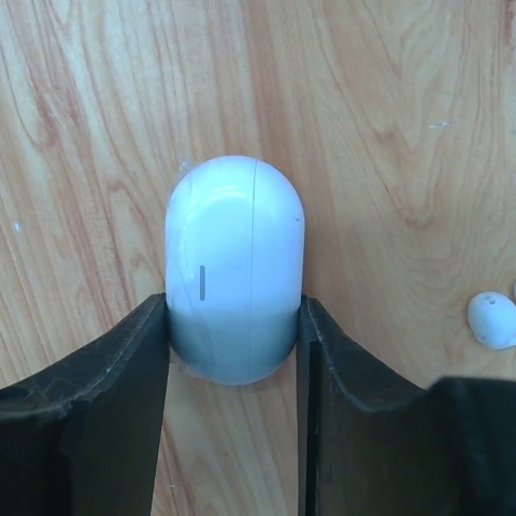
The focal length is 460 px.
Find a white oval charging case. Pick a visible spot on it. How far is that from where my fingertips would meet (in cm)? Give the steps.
Where the fingertips would meet: pixel (226, 311), depth ~ 14.9 cm
White oval charging case: pixel (234, 223), depth ~ 12.2 cm
Ahead = object depth - fingertip depth = 12.2 - 14.9 = -2.7 cm
Right of the fingertips ~ 0.3 cm
Down from the fingertips ~ -2.7 cm
Distance = sqrt(ahead**2 + right**2 + down**2) = sqrt((-2.7)**2 + 0.3**2 + (-2.7)**2) = 3.8 cm
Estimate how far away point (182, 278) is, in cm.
12.7
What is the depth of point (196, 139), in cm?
14.2
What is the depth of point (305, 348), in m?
0.116
